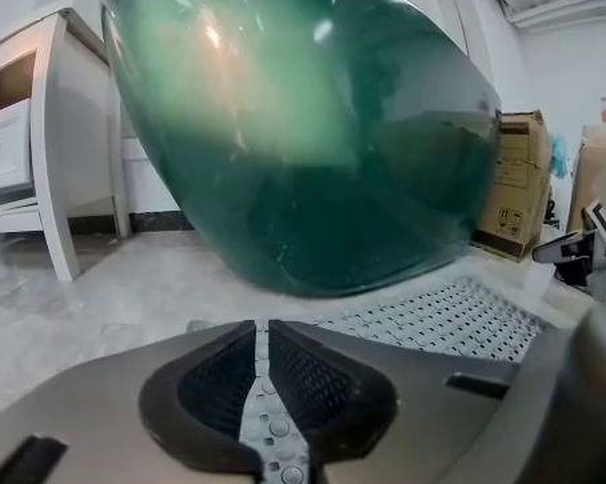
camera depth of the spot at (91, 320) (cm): 25.4
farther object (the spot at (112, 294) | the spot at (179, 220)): spot at (179, 220)
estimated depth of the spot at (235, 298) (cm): 41.7
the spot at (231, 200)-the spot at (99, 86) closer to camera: spot at (231, 200)
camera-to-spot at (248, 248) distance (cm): 36.0
